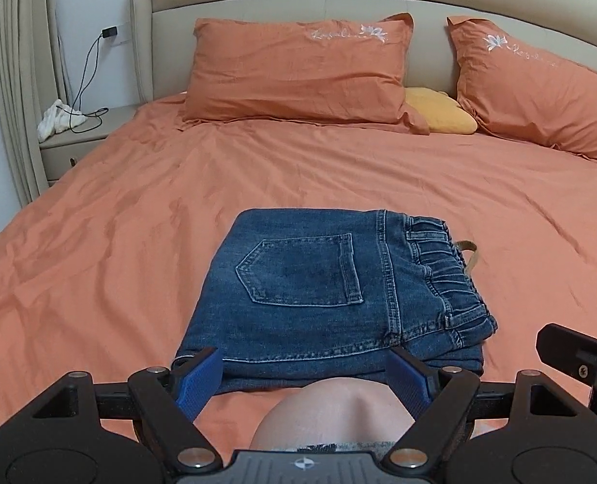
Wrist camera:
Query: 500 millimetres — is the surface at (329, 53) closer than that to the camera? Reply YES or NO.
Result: NO
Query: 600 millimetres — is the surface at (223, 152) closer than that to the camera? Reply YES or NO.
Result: NO
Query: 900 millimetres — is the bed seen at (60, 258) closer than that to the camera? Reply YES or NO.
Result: YES
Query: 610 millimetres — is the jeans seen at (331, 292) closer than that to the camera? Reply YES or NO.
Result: YES
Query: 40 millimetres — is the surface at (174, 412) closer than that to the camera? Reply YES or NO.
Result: NO
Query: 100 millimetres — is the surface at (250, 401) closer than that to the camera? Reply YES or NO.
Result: NO
